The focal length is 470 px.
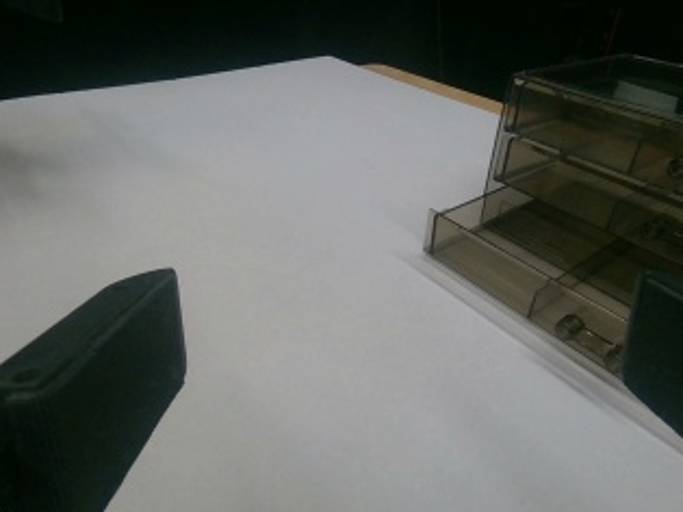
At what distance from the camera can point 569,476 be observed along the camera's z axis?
17.6cm

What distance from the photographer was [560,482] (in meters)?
0.174

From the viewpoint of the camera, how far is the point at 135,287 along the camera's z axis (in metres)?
0.082

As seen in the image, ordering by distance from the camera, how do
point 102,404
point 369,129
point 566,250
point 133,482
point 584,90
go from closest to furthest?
point 102,404 → point 133,482 → point 584,90 → point 566,250 → point 369,129

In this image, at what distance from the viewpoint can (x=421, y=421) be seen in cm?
19.6

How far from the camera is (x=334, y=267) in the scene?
0.931ft

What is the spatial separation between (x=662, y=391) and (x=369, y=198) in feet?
0.942

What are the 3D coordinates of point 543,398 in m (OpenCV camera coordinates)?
(0.090, 0.063, 0.206)

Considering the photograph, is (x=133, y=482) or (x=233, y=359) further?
(x=233, y=359)

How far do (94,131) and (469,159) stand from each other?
0.356m

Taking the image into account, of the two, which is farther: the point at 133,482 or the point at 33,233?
the point at 33,233

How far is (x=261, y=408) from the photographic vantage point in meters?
0.201

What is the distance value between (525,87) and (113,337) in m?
0.261

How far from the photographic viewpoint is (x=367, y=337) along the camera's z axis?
0.236 metres

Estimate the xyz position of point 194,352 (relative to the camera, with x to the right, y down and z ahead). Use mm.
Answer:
(-71, 46, 227)

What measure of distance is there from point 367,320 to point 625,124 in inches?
6.33

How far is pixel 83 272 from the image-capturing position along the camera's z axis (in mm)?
276
